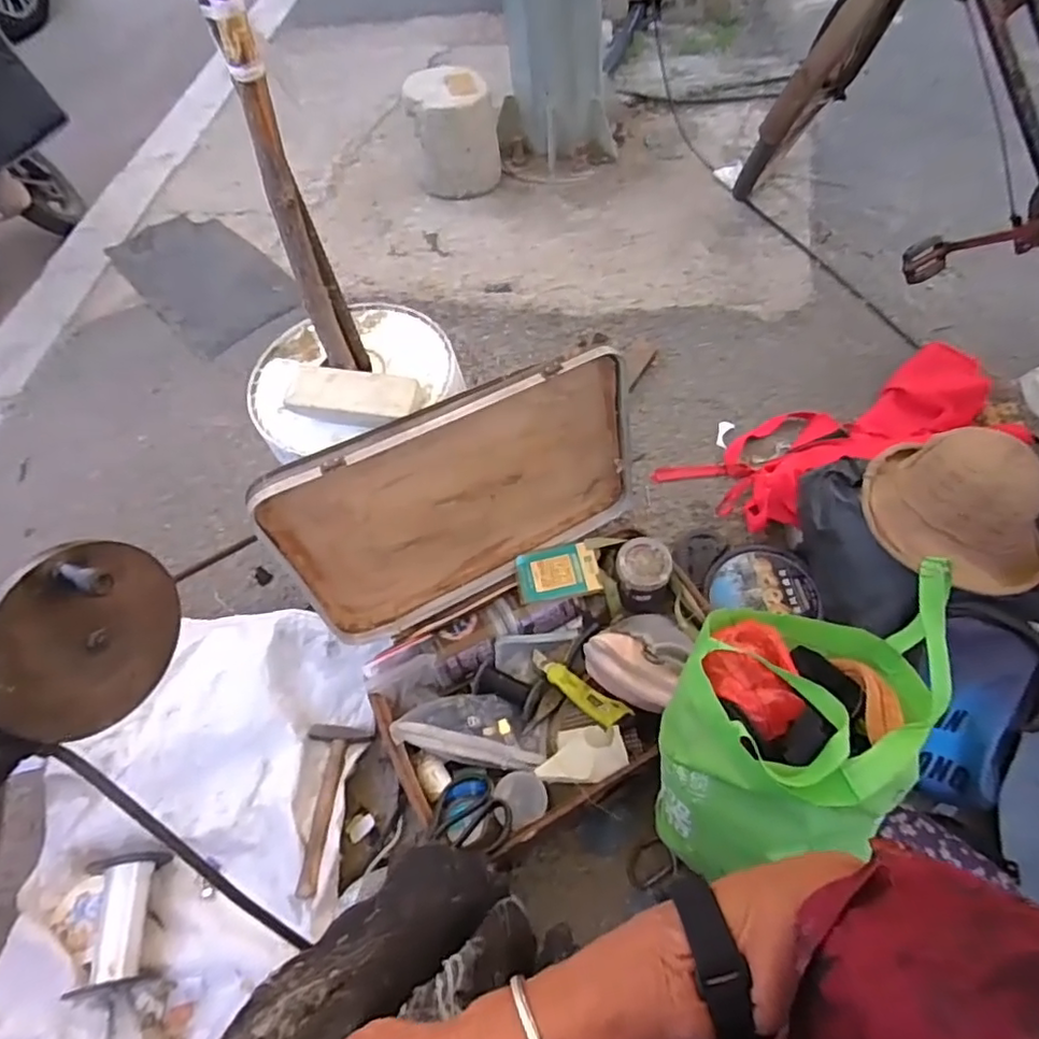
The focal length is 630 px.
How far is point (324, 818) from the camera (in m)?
0.848
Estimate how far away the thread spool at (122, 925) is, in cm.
78.1
